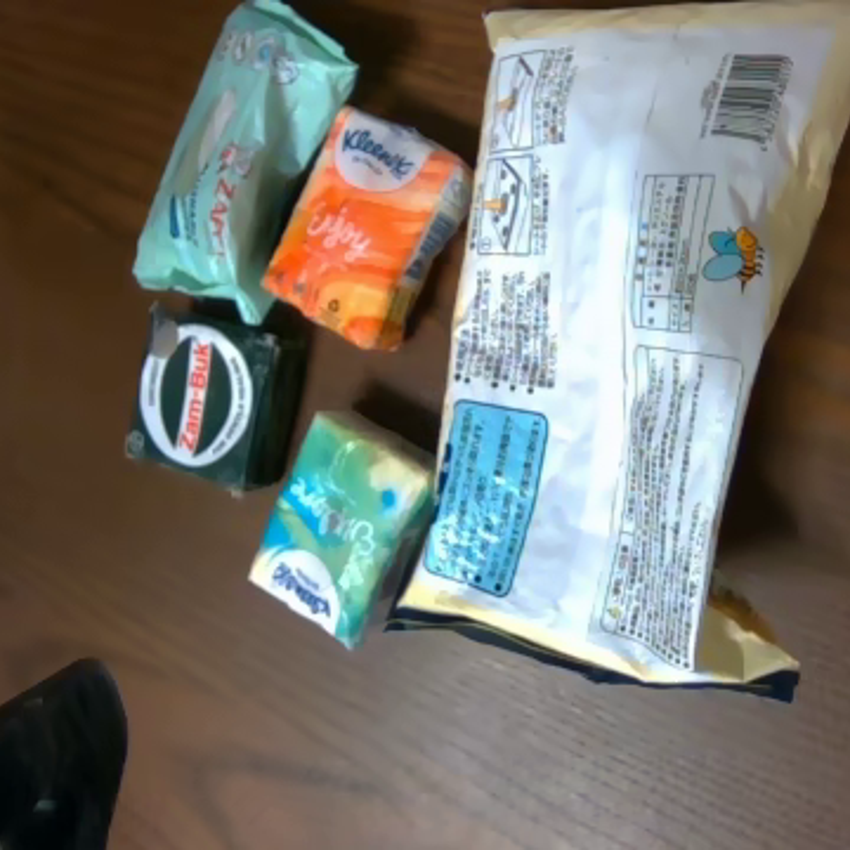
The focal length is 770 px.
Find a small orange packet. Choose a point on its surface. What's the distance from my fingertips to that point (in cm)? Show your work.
Where the fingertips would meet: at (487, 702), depth ≈ 9.5 cm
Small orange packet: at (383, 204), depth ≈ 26.2 cm
Forward = object depth - fingertip depth = 26.2 - 9.5 = 16.7 cm
Right of the fingertips ≈ -3.6 cm
Down from the fingertips ≈ -10.9 cm
Straight-line distance = √(forward² + right² + down²) = √(16.7² + (-3.6)² + (-10.9)²) = 20.3 cm
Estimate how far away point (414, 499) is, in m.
0.26
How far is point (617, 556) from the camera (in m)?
0.22
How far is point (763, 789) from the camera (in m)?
0.26
